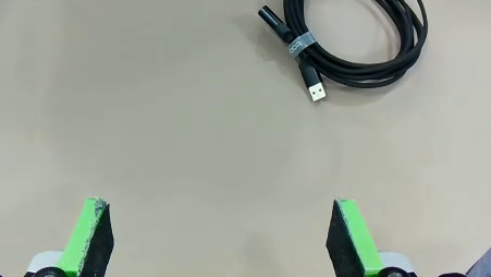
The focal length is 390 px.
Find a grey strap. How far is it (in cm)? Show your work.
Position in the image: (306, 40)
Opposite edges: (290, 52), (312, 34)
Size in the image = √((312 − 290)² + (52 − 34)²) = 28 px
Real size ≈ 2.3 cm
Depth = focal length × real size / size in the image = 390 × 2.3 / 28 = 32.0 cm
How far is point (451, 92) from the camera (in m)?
0.320
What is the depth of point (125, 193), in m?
0.288
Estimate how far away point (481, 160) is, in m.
0.301
